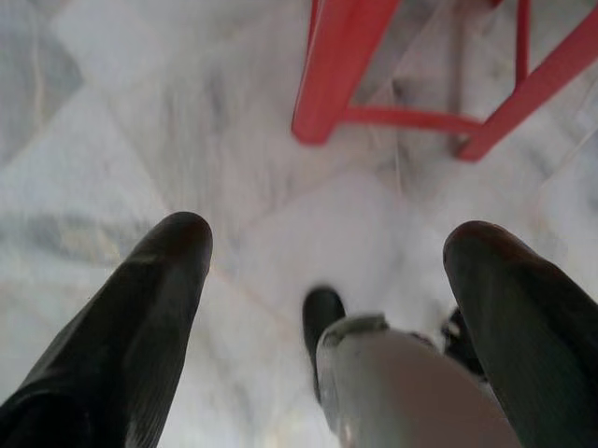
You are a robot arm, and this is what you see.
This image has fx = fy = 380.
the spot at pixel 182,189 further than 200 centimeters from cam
no

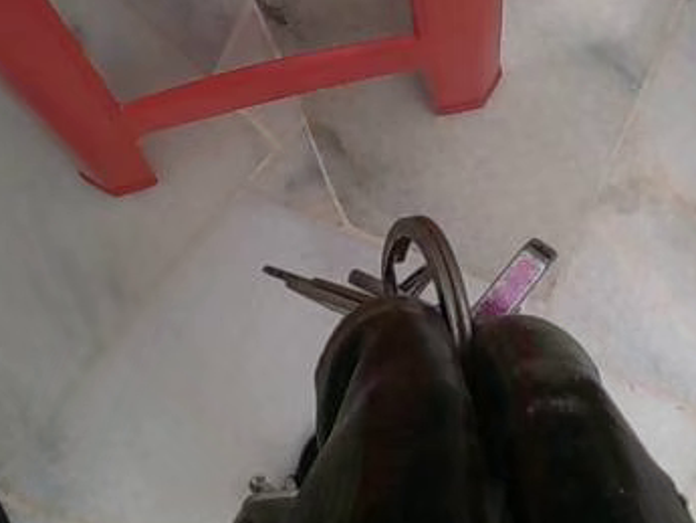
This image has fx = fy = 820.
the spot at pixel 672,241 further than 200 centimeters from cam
no

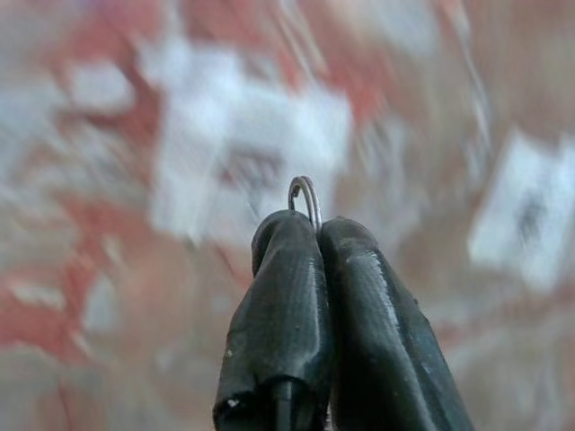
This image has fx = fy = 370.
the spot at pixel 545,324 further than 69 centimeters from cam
no

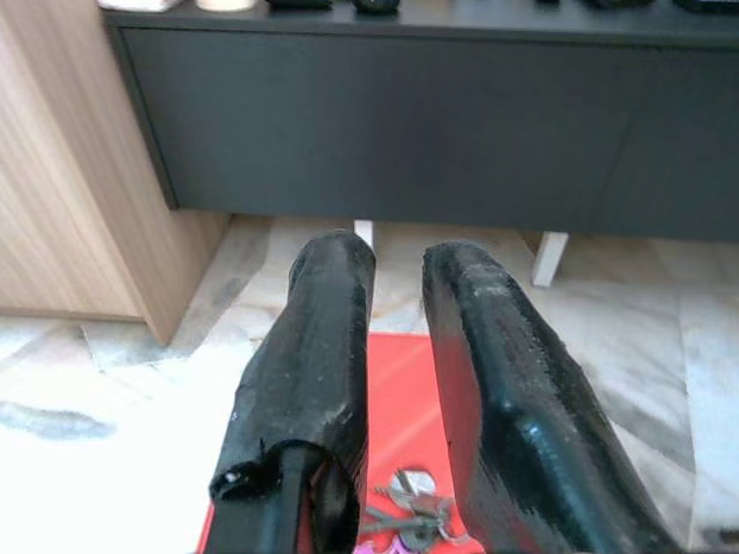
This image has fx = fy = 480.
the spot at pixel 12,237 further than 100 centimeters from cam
no

